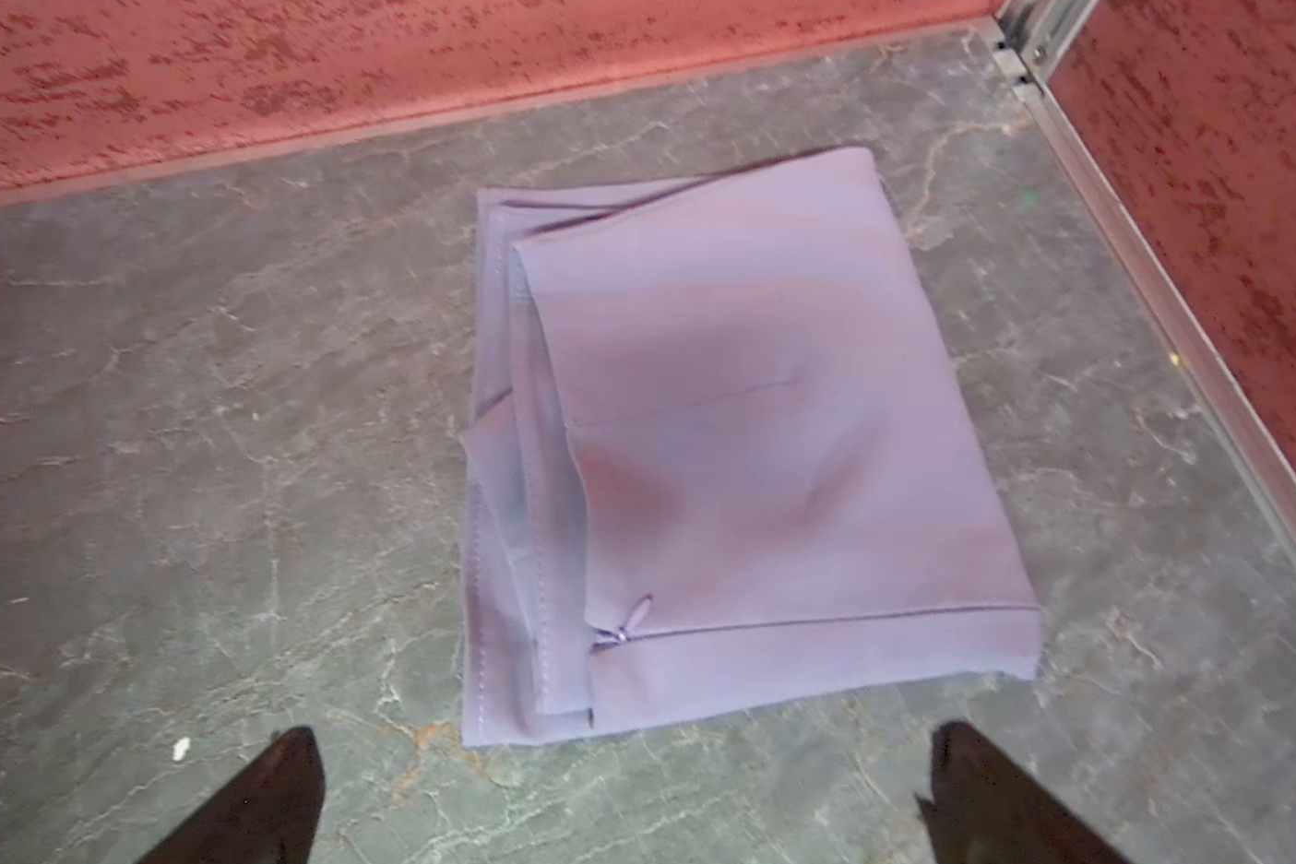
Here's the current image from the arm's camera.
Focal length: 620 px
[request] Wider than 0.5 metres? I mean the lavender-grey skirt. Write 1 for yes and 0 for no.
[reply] 0
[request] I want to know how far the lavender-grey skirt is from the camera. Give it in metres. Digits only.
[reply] 0.244
